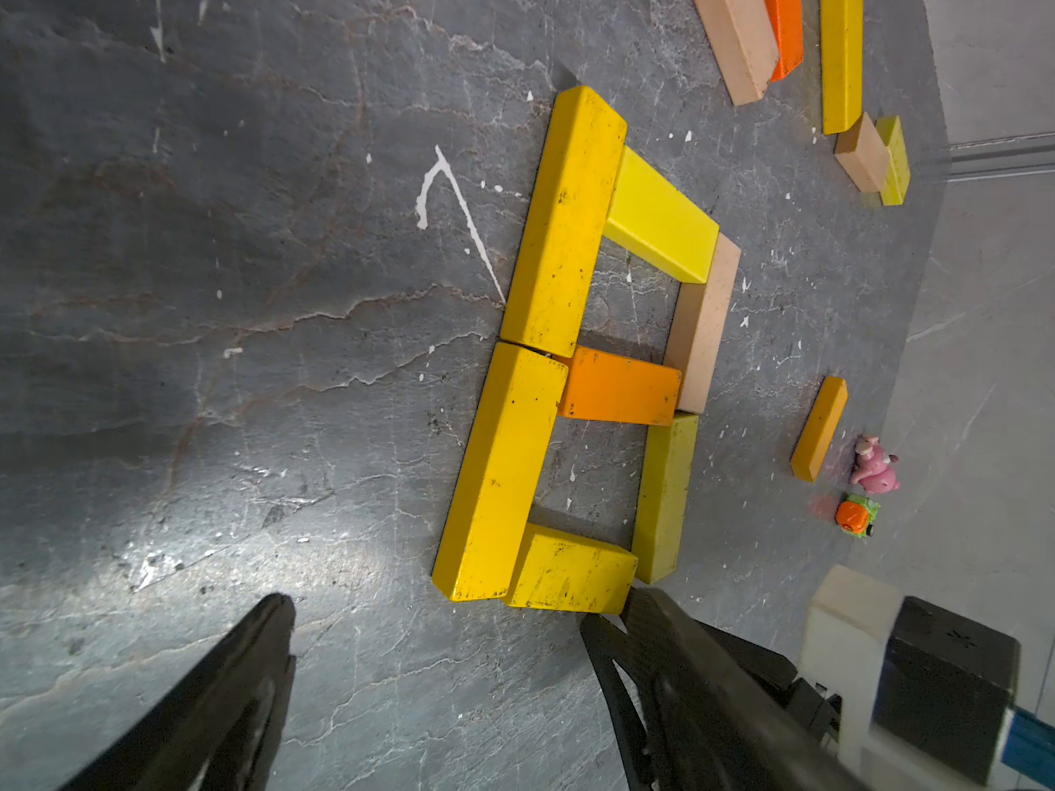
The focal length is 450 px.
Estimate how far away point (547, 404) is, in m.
0.178
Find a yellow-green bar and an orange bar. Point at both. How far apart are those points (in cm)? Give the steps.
Yellow-green bar: pixel (589, 129), depth: about 16.6 cm
Orange bar: pixel (616, 389), depth: about 20.4 cm
Gap across the image: about 9.3 cm
Depth gap = 20.4 - 16.6 = 3.8 cm
Total distance = sqrt(gap across the image^2 + depth gap^2) = sqrt(9.3^2 + 3.8^2) = 10.0 cm
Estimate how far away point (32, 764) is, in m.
0.109
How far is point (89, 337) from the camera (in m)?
0.103
